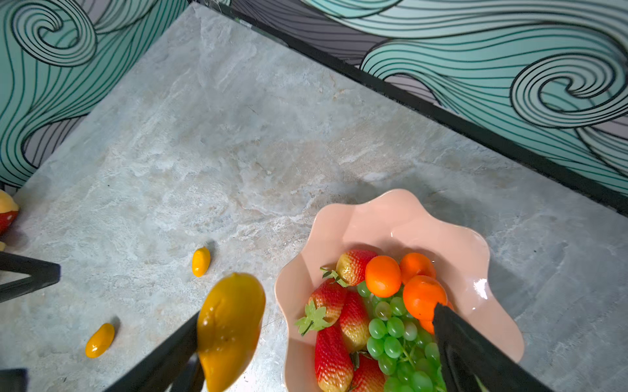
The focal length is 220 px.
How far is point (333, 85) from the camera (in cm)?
38.8
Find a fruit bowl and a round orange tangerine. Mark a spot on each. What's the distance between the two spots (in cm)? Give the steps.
Fruit bowl: pixel (389, 225), depth ≈ 28.6 cm
Round orange tangerine: pixel (382, 274), depth ≈ 24.3 cm
Gap in the image plane ≈ 4.9 cm
Depth gap = 28.6 - 24.3 = 4.3 cm
Distance = sqrt(gap in the image plane^2 + depth gap^2) = sqrt(4.9^2 + 4.3^2) = 6.5 cm
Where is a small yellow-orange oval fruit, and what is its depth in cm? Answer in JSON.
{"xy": [99, 342], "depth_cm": 30.2}
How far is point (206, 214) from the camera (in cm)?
34.8
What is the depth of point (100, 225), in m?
0.362
